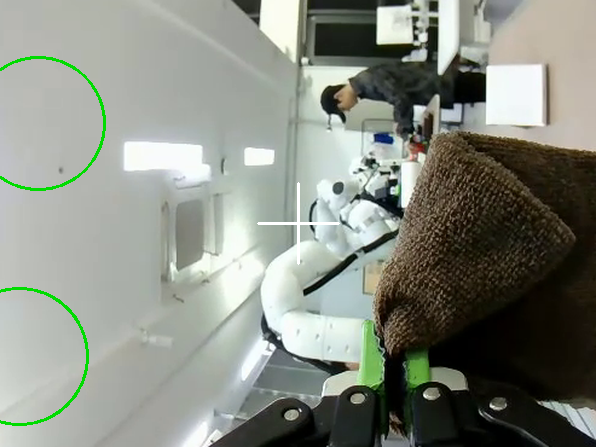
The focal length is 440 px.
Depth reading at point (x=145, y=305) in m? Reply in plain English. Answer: Looks like 2.79 m.
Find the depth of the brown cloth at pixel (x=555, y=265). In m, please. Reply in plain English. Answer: About 0.11 m from the camera.
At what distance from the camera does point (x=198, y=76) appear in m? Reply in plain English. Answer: Estimated at 3.29 m.
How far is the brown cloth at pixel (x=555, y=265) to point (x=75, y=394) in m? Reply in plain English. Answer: 2.50 m or so.
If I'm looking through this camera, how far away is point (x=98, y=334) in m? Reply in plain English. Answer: The camera is 2.28 m from point (x=98, y=334).
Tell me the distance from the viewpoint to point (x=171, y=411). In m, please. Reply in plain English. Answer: Approximately 3.14 m.
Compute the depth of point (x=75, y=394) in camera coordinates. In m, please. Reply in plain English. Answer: Roughly 2.05 m.
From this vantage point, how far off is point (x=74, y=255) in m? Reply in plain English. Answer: About 2.07 m.
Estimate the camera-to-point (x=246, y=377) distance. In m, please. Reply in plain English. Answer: It's roughly 4.77 m from the lens.
